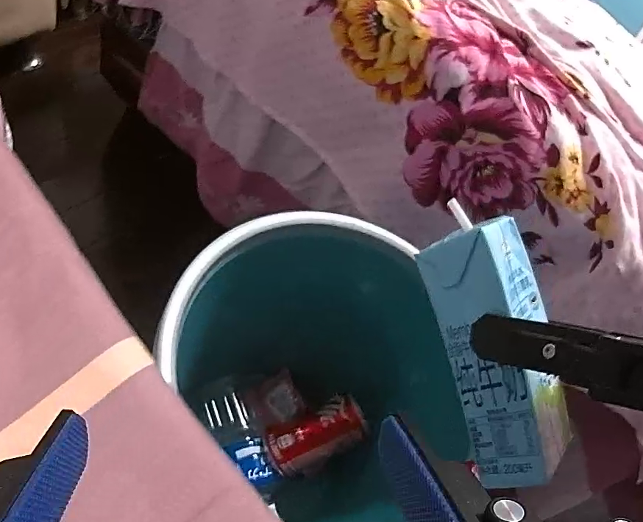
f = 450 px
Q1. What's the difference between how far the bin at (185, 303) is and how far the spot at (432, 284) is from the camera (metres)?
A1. About 0.051 m.

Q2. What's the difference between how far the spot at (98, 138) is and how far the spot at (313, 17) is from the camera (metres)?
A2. About 0.528 m.

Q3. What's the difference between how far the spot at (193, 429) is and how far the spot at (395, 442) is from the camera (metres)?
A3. About 0.060 m.

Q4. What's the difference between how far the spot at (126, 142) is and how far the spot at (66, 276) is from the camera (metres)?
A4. About 0.749 m.

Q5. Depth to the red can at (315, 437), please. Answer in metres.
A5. About 0.386 m.

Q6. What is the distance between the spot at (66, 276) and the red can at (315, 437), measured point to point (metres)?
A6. About 0.279 m.

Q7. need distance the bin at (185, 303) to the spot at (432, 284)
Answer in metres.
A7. About 0.139 m.

